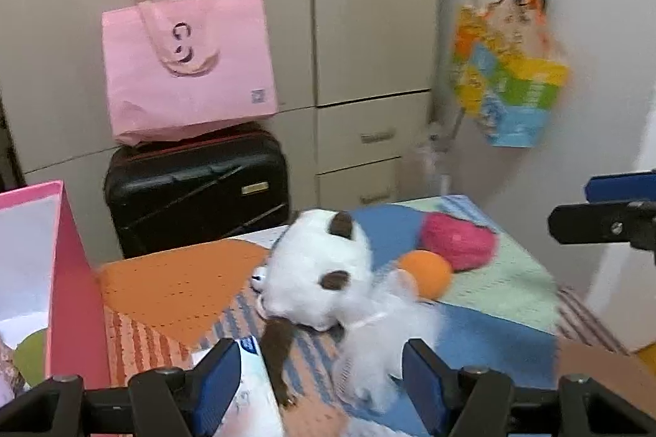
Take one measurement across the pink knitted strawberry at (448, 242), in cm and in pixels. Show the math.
Real size ≈ 6.4 cm
Endpoints: (419, 234), (494, 255)
Apparent size = √((494 − 419)² + (255 − 234)²) = 78 px
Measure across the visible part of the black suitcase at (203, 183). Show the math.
Real size ≈ 34.9 cm
Endpoints: (105, 204), (288, 166)
Apparent size = √((288 − 105)² + (204 − 166)²) = 187 px
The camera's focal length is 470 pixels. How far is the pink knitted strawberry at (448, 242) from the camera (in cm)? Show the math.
Distance = focal length × real size ÷ apparent size = 470 × 6.4 ÷ 78 = 38.6 cm
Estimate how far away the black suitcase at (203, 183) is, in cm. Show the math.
Distance = focal length × real size ÷ apparent size = 470 × 34.9 ÷ 187 = 87.7 cm
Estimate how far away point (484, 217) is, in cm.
44.3
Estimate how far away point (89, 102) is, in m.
0.847
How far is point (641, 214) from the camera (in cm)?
15.2
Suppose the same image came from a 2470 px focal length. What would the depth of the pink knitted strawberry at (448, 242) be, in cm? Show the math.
Distance = focal length × real size ÷ apparent size = 2470 × 6.4 ÷ 78 = 202.7 cm
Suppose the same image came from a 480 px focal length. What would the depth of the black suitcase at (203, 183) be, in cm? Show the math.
Distance = focal length × real size ÷ apparent size = 480 × 34.9 ÷ 187 = 89.6 cm
